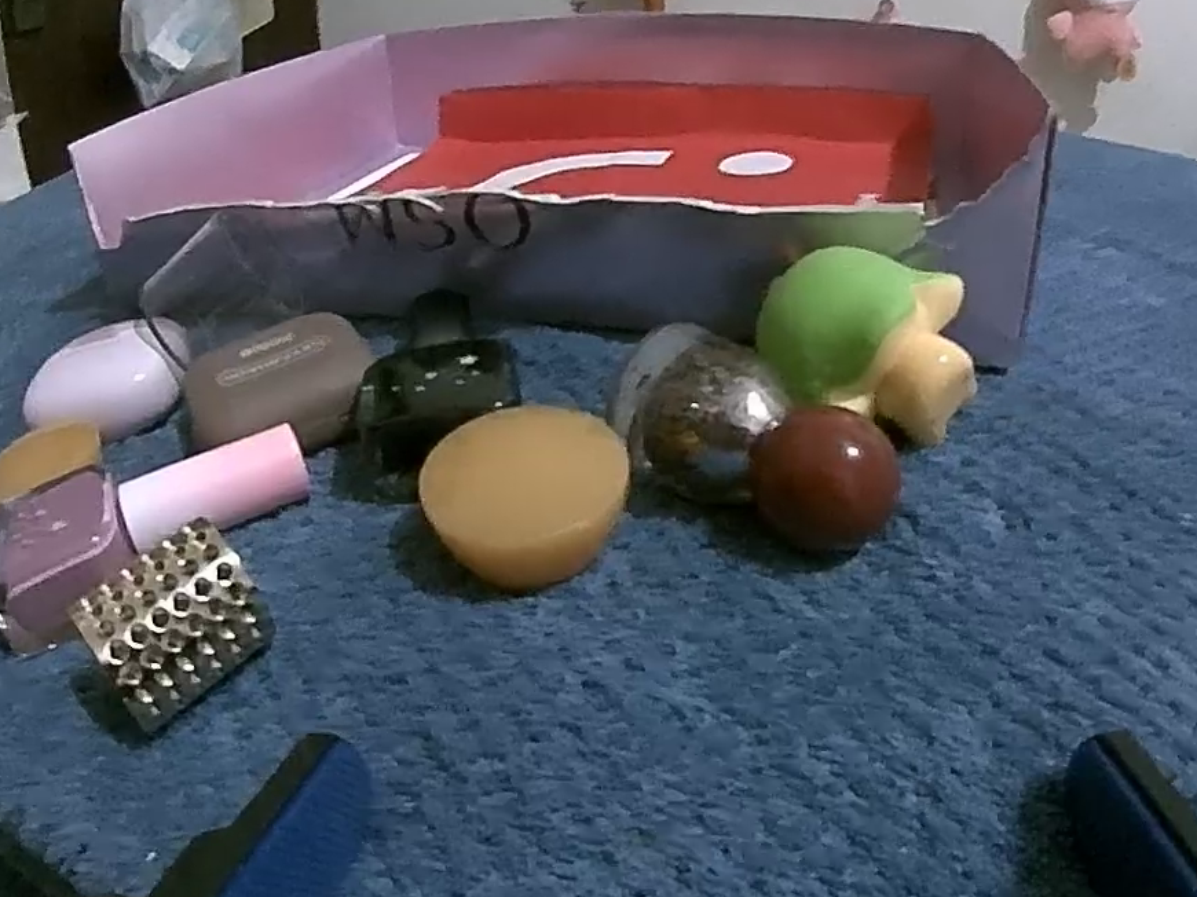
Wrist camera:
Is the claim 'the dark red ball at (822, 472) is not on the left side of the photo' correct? yes
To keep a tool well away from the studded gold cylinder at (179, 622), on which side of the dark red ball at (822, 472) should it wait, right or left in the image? right
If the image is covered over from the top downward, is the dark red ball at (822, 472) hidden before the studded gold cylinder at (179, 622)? yes
